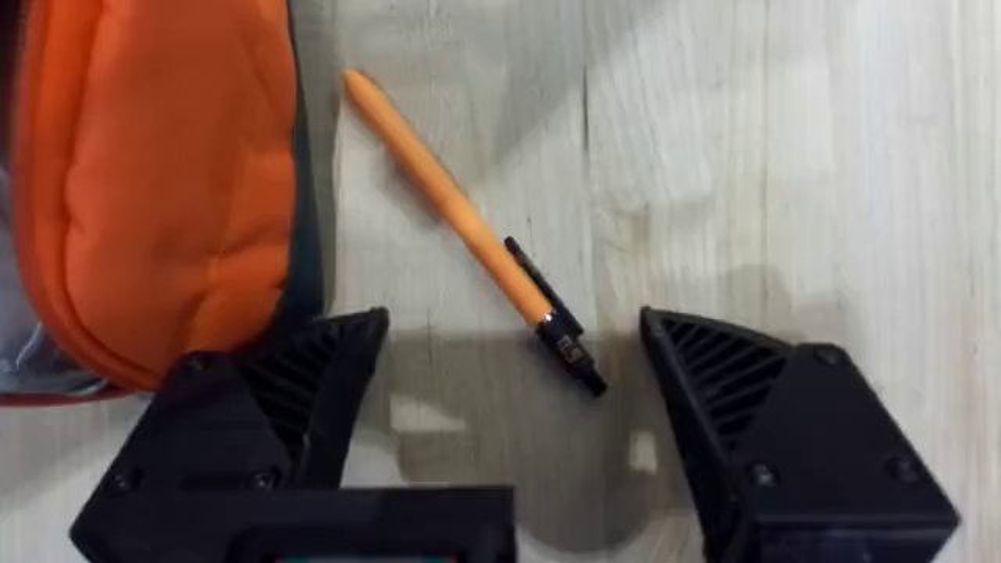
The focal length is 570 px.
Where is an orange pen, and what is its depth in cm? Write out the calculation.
Position in the image: (462, 221)
Edges: (344, 75), (606, 384)
Apparent size = √((606 - 344)² + (384 - 75)²) = 405 px
Actual size ≈ 14.6 cm
Depth = focal length · actual size / apparent size = 570 · 14.6 / 405 = 20.5 cm
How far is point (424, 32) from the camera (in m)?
0.212
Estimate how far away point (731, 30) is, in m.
0.212
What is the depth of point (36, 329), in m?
0.155
